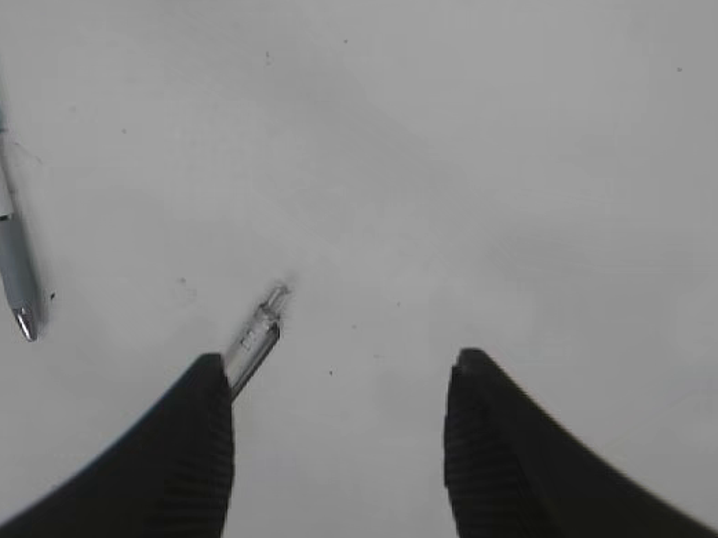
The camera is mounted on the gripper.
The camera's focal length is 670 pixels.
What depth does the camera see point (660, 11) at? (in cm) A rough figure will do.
Maybe 30 cm.
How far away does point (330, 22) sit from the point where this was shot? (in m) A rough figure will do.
Approximately 0.29 m.
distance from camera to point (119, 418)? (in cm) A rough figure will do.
Roughly 31 cm from the viewpoint.
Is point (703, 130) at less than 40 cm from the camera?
yes
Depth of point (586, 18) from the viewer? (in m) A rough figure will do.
Approximately 0.30 m.
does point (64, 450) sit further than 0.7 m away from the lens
no
